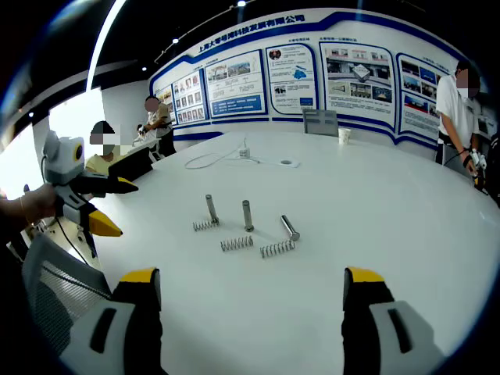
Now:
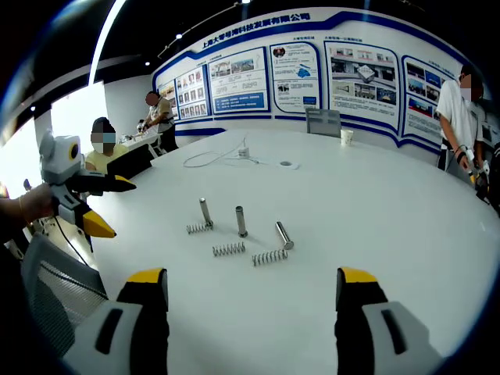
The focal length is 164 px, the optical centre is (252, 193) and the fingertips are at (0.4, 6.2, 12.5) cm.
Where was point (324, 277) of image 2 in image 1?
[331, 267]
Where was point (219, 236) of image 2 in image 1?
[226, 231]
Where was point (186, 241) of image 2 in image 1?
[192, 238]
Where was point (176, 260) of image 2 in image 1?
[182, 257]
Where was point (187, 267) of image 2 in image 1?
[192, 263]
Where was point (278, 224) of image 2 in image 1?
[283, 218]
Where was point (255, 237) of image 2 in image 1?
[261, 231]
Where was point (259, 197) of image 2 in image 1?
[262, 193]
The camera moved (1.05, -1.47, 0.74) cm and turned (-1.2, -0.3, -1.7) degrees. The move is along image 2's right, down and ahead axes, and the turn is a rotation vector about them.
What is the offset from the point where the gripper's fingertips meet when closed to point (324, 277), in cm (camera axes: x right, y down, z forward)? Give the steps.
In image 1: (331, 267)
Lens distortion: too large to triangulate
Depth by eye ≈ 19.2 cm
Right of the camera ≈ 10.0 cm
Down from the camera ≈ 11.8 cm
Offset = (right, down, depth) − fingertips = (10.0, 11.8, 19.2) − (0.4, 6.2, 12.5) = (9.6, 5.6, 6.7) cm
Would the fingertips close on that exact spot? no
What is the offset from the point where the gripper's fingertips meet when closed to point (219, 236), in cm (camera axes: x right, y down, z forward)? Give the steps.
In image 1: (226, 231)
Lens distortion: small
Without the rotation = (226, 231) rotated by (1.2, 0.3, 1.7) degrees = (226, 227)
Shift in y = 227 − 236 = -9 px, too small to triangulate
Depth by eye ≈ 28.2 cm
Right of the camera ≈ -5.9 cm
Down from the camera ≈ 7.7 cm
Offset = (right, down, depth) − fingertips = (-5.9, 7.7, 28.2) − (0.4, 6.2, 12.5) = (-6.3, 1.5, 15.7) cm
Would the fingertips close on that exact spot? no
